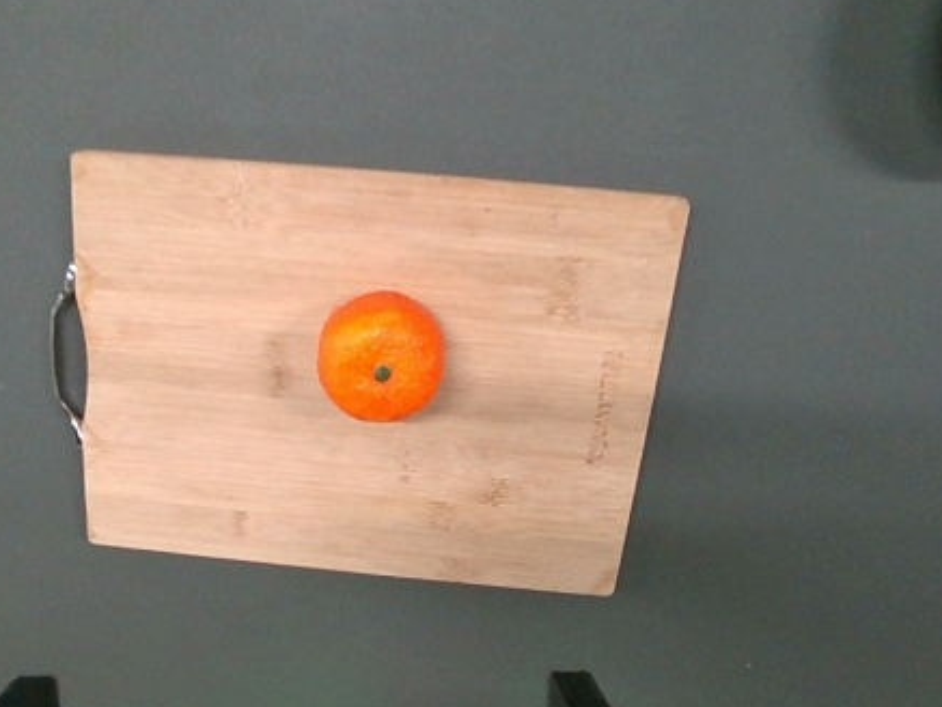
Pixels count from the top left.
Width across the board, please. In meters, please. Reply in plain English.

The board: about 0.326m.

What is the distance between the camera and the board, in meters? Reply in plain English.

The depth is 0.495m.

